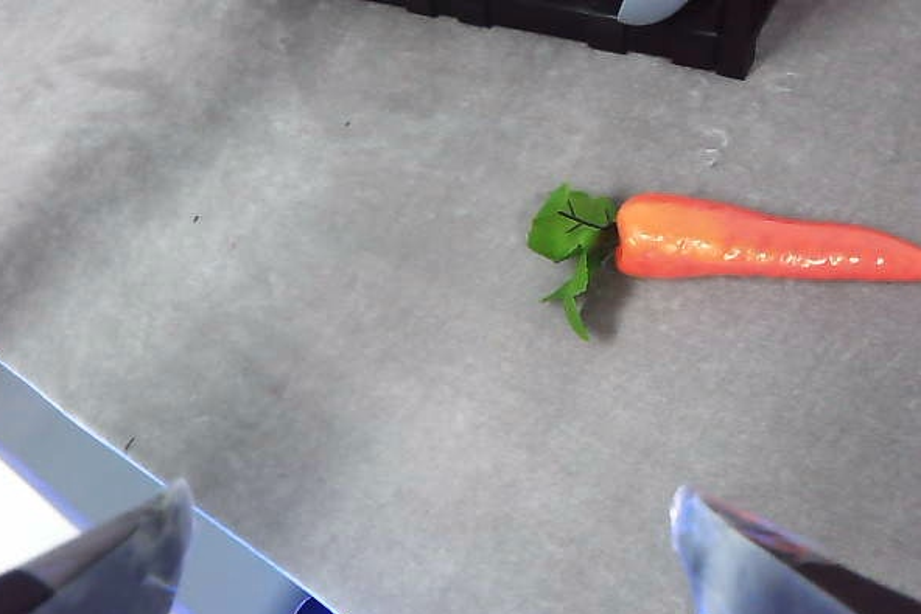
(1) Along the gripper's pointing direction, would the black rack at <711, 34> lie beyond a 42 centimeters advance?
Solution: no
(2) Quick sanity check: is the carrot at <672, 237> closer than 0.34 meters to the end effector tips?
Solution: yes
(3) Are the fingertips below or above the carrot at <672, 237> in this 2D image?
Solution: below
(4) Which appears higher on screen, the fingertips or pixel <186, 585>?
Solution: the fingertips
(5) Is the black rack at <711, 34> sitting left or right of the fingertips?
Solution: right
